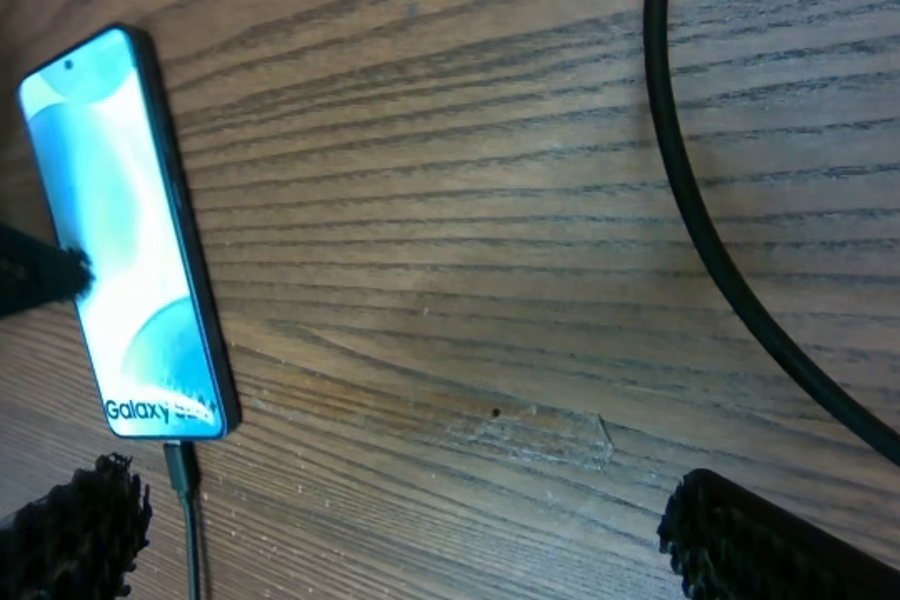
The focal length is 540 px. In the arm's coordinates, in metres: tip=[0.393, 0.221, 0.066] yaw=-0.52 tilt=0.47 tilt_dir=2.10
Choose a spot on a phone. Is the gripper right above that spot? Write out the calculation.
Phone: at (92, 94)
Where the gripper would land: (518, 369)
Offset right in the image ≈ -0.165 m
Offset up in the image ≈ 0.087 m
Image right, in the arm's axes = (cos(yaw), sin(yaw)) = (cos(-0.52), sin(-0.52)) = (0.868, -0.497)
Image up, in the arm's axes = (-sin(yaw), cos(yaw)) = (0.497, 0.868)
Move = offset right × image right + offset up × image up = -0.165 × (0.868, -0.497) + 0.087 × (0.497, 0.868) = (-0.100, 0.158) m
Target = tip + move = (0.393, 0.221) + (-0.100, 0.158) = (0.293, 0.379) m
Distance to move = √((-0.100)² + 0.158²) = 0.187 m
Lined up (within 0.02 m)? 0.187 ≥ 0.02, so no
